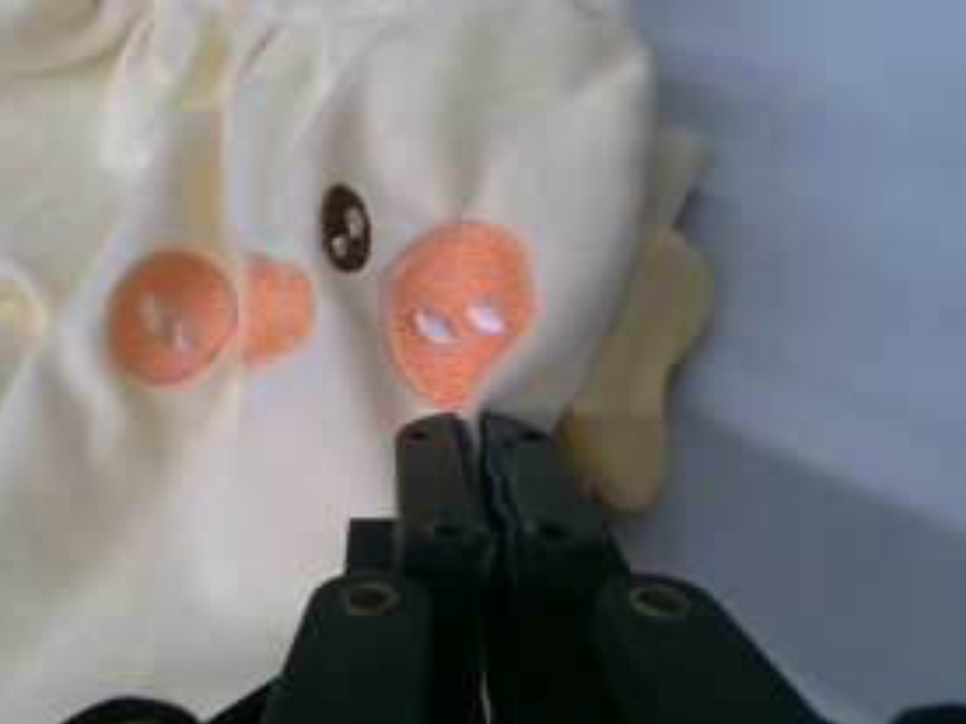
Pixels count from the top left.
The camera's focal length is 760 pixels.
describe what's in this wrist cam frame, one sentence A closed black gripper is positioned over cream fabric with orange and brown embroidery, with a pale yellow piece sticking out from its right edge over a bluish-grey surface.
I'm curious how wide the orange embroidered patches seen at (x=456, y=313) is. 0.029 meters
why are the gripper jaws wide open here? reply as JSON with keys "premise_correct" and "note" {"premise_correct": false, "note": "The jaws aren't wide open, they're closed or nearly closed with only a thin gap between them."}
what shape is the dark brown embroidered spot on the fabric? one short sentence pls It's an upright oval.
